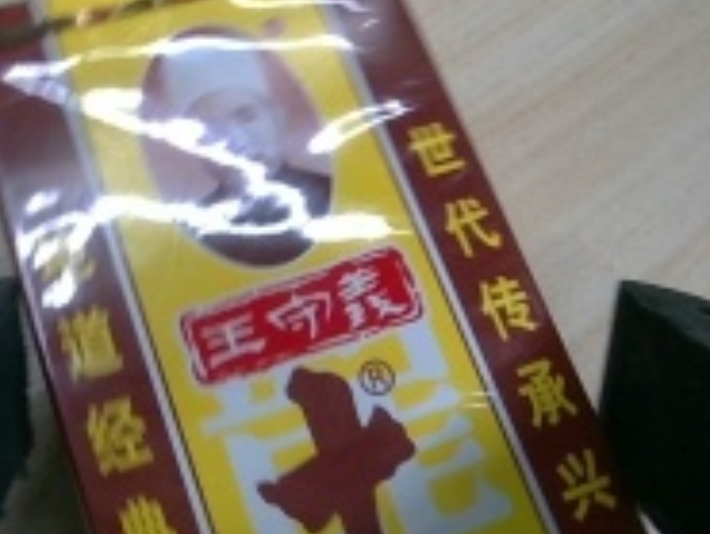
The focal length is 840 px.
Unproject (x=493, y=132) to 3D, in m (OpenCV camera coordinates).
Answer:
(0.022, -0.022, 0.141)

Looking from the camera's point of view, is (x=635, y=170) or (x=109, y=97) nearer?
(x=109, y=97)

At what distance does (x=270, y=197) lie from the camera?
0.100 metres

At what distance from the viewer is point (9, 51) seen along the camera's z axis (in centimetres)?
9.9

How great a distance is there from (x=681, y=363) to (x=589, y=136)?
67 millimetres

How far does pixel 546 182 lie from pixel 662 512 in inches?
2.53

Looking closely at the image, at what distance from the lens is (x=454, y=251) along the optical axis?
103mm

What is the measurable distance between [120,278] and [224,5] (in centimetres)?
3.9

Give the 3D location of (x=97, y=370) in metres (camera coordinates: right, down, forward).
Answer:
(-0.028, 0.011, 0.086)

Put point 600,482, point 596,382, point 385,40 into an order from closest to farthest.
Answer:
point 600,482, point 385,40, point 596,382

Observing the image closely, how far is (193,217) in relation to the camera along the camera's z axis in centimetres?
9.7

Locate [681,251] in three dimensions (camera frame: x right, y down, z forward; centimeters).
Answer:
(5.1, -0.2, 14.1)

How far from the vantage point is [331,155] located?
4.09 inches

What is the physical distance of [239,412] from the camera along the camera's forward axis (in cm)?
9.2

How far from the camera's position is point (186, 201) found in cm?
9.8

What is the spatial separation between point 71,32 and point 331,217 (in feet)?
0.132

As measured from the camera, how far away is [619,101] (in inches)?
5.83

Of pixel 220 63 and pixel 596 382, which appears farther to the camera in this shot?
pixel 596 382

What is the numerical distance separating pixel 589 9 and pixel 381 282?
80 mm

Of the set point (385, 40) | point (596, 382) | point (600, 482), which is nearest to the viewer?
point (600, 482)

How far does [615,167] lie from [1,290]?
102mm

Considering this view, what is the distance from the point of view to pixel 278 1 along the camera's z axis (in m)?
0.109

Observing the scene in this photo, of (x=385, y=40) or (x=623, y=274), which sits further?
(x=623, y=274)
